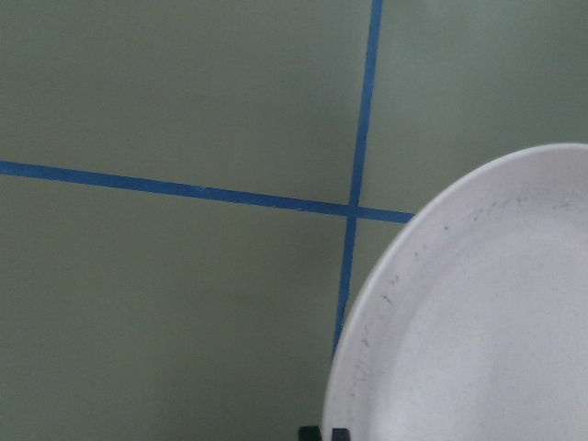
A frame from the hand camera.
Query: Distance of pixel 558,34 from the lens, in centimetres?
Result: 43.1 cm.
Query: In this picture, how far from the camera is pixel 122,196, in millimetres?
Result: 339 mm.
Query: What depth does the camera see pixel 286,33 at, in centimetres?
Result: 36.9 cm.
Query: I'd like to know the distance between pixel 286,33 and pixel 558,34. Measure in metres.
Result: 0.283 m.
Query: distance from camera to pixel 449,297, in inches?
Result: 7.5 in.
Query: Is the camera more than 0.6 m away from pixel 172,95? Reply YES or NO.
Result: NO.
